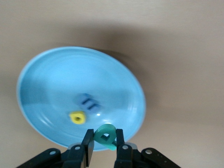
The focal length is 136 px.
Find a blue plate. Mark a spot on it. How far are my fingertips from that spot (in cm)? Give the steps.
Where the fingertips would meet: at (104, 136), depth ≈ 16.4 cm
Blue plate: at (53, 80), depth ≈ 21.4 cm
Forward = object depth − fingertip depth = 21.4 − 16.4 = 5.0 cm
Right of the fingertips ≈ -8.5 cm
Down from the fingertips ≈ -7.0 cm
Distance = √(forward² + right² + down²) = √(5.0² + (-8.5)² + (-7.0)²) = 12.1 cm
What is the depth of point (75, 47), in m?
0.171
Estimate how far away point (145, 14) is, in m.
0.172
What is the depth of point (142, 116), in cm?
21.3
